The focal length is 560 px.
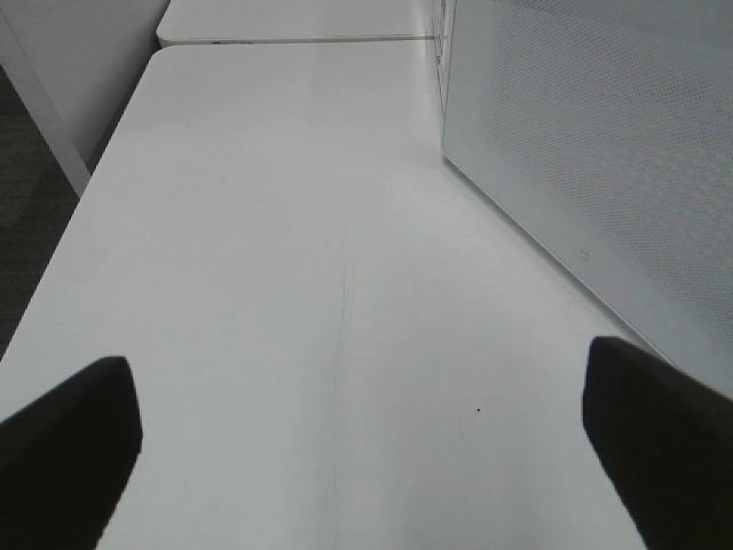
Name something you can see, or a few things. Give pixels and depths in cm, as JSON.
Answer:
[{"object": "bare table", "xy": [286, 229], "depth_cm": 49.7}, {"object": "open microwave door", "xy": [596, 149], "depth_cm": 36.7}]

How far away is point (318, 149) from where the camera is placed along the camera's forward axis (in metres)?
0.57

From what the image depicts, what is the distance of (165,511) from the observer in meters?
0.35

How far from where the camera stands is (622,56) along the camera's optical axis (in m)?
0.32

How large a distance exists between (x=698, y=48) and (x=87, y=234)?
18.60 inches

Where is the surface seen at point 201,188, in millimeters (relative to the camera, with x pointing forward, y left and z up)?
(537, 155, 58)

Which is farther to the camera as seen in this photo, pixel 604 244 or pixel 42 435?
pixel 604 244

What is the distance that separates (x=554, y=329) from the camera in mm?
420

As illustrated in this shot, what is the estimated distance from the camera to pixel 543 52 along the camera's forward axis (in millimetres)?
373

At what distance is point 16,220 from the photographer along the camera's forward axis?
146.3cm

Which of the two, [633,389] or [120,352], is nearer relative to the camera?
[633,389]

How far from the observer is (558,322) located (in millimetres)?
424

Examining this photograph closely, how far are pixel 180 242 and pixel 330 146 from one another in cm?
17.7

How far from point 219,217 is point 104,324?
0.436 ft

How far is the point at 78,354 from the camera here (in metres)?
0.42

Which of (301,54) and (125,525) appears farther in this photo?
(301,54)

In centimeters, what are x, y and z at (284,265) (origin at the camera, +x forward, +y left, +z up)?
(47.1, 6.6, -1.3)

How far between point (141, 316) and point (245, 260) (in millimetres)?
91
